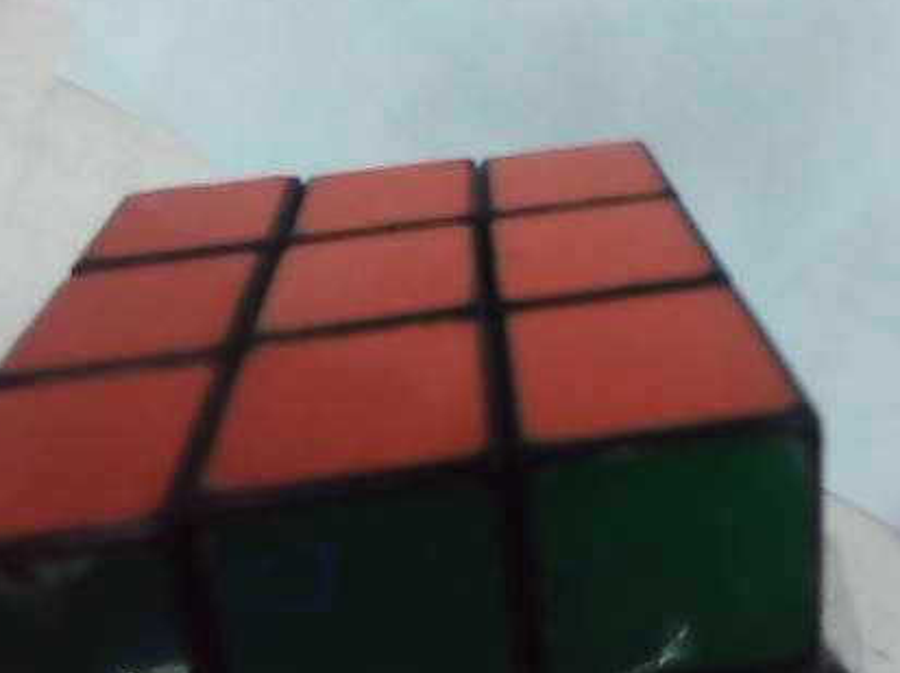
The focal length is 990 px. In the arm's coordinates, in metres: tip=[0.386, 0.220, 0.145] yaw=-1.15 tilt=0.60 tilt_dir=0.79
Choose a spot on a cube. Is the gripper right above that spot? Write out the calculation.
Cube: at (432, 434)
Spot straight below the gripper: (442, 576)
Offset right in the picture ≈ 0.009 m
Offset up in the picture ≈ 0.020 m
Picture right, in the arm's axes = (cos(yaw), sin(yaw)) = (cos(-1.15), sin(-1.15)) = (0.408, -0.913)
Picture up, in the arm's axes = (-sin(yaw), cos(yaw)) = (0.913, 0.408)
Move = offset right · picture right + offset up · picture up = 0.009 · (0.408, -0.913) + 0.020 · (0.913, 0.408) = (0.022, 0.000) m
Goal = tip + move = (0.386, 0.220) + (0.022, 0.000) = (0.408, 0.220) m
Length of the move = √(0.022² + 0.000²) = 0.022 m
Lined up (within 0.02 m)? 0.022 ≥ 0.02, so no
